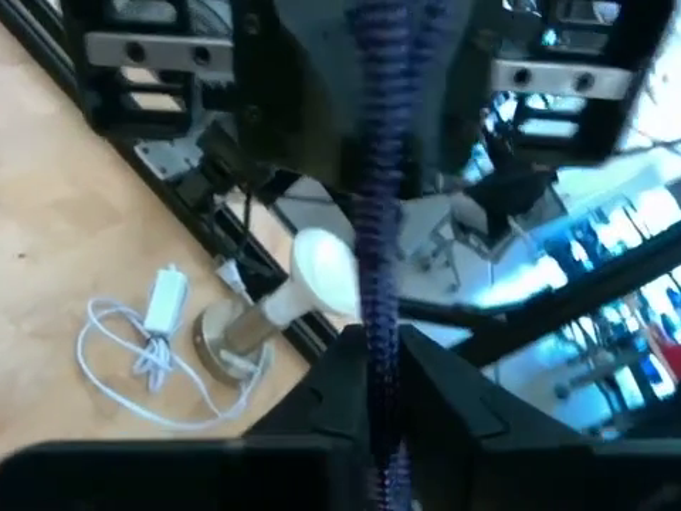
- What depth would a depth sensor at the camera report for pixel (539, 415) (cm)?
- 6.5 cm
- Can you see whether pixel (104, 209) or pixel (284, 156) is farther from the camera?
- Pixel (104, 209)
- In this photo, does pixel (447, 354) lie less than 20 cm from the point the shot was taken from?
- Yes
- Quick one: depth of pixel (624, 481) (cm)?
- 3.5 cm
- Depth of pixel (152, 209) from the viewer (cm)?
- 55.4 cm
